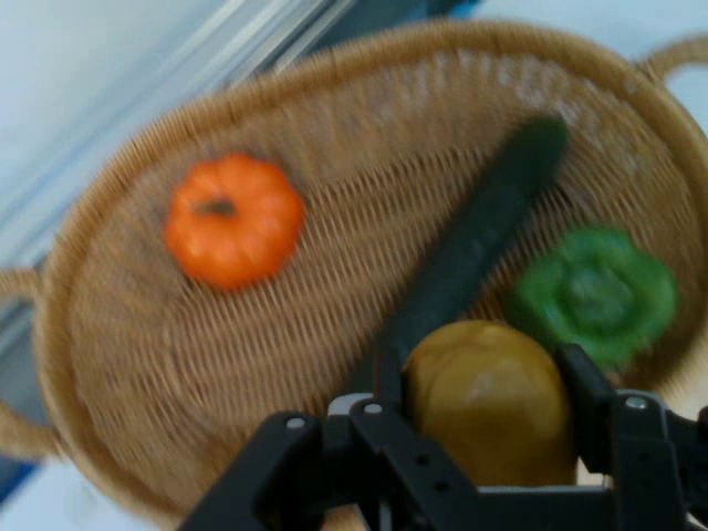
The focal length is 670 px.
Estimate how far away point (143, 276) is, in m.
0.413
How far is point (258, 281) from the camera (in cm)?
41.3
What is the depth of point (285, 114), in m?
0.413
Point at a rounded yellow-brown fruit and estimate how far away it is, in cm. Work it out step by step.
Location: (487, 399)
Edge pixels: (412, 411), (566, 398)
Apparent size = sqrt((566 - 412)**2 + (411 - 398)**2) = 155 px
Real size ~ 3.6 cm
Depth = focal length * real size / apparent size = 670 * 3.6 / 155 = 15.6 cm
